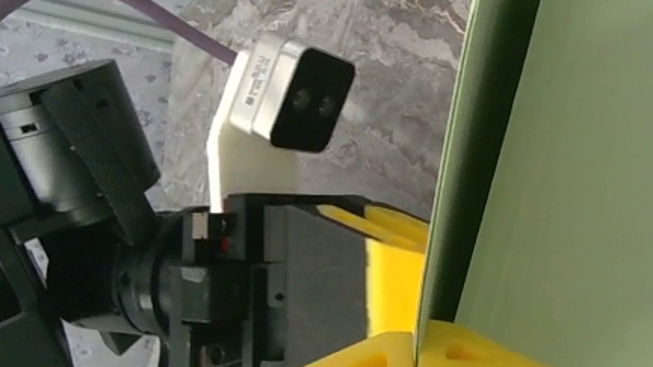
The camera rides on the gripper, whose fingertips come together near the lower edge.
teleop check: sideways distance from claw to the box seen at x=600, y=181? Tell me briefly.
3.3 cm right or so.
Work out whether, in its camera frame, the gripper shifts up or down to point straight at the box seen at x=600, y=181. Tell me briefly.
The gripper should go up.
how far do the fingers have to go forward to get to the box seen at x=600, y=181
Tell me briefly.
Roughly 1.9 cm.
